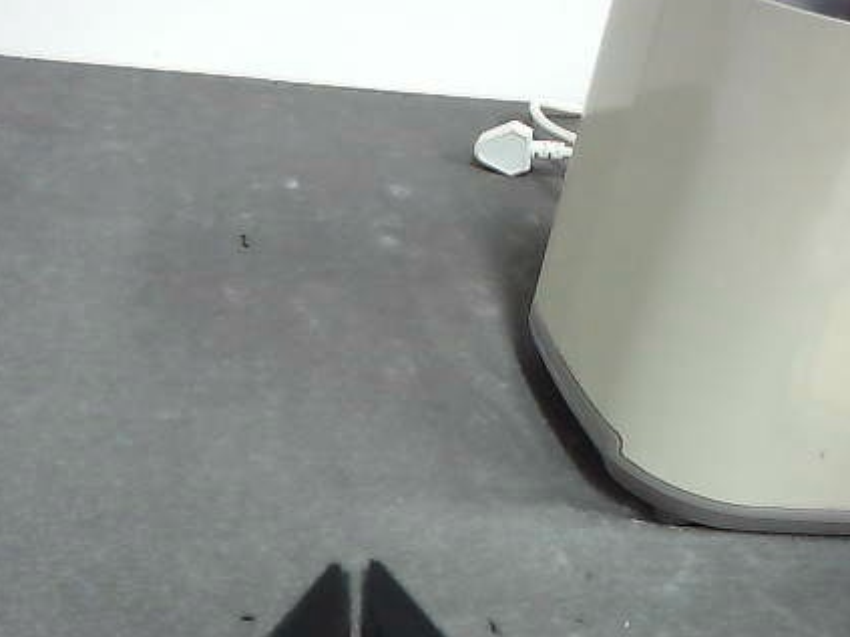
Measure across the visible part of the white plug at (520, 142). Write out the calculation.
Real span ≈ 3.3 cm
Endpoints: (513, 122), (529, 169)
Span in the image = √((529 − 513)² + (169 − 122)²) = 50 px
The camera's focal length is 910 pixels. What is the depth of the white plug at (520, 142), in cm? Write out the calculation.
Distance from the camera = focal length × real span / span in the image = 910 × 3.3 / 50 = 60.1 cm
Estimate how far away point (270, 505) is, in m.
0.311
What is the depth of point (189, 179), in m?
0.533
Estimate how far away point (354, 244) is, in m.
0.489
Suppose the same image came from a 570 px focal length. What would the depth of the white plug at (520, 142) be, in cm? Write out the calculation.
Distance from the camera = focal length × real span / span in the image = 570 × 3.3 / 50 = 37.6 cm
